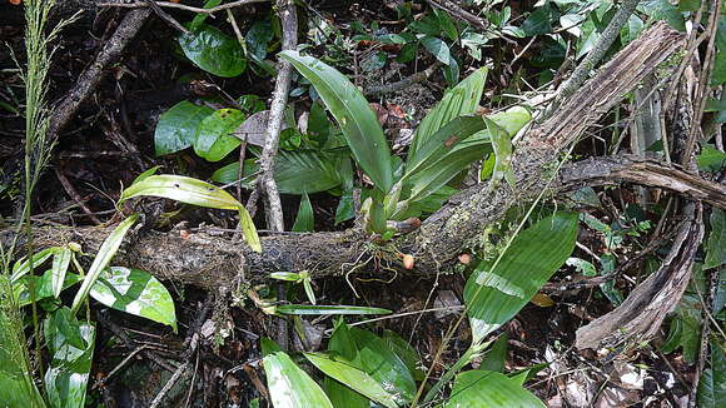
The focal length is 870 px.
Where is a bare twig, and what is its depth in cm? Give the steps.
Pixel: (97, 69)
Edge pixels: (48, 133), (144, 9)
Apparent size = √((144 - 48)² + (133 - 9)²) = 157 px
Actual size ≈ 23.0 cm
Distance = focal length · actual size / apparent size = 870 · 23.0 / 157 = 127.5 cm
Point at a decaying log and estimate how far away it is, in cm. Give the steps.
Pixel: (650, 293)
Edge pixels: (597, 348), (702, 208)
Apparent size = √((702 - 597)² + (348 - 208)²) = 175 px
Actual size ≈ 23.8 cm
Distance = focal length · actual size / apparent size = 870 · 23.8 / 175 = 118.3 cm
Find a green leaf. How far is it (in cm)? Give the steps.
Pixel: (349, 117)
Edge pixels: (296, 51), (392, 184)
Apparent size = √((392 - 296)² + (184 - 51)²) = 164 px
Actual size ≈ 20.8 cm
Distance = focal length · actual size / apparent size = 870 · 20.8 / 164 = 110.3 cm
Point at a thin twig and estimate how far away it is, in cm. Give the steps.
Pixel: (402, 81)
Edge pixels: (366, 95), (442, 64)
Apparent size = √((442 - 366)² + (95 - 64)²) = 82 px
Actual size ≈ 13.2 cm
Distance = focal length · actual size / apparent size = 870 · 13.2 / 82 = 140.0 cm
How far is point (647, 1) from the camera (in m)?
1.143
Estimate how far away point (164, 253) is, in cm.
115.0
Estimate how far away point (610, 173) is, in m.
1.145
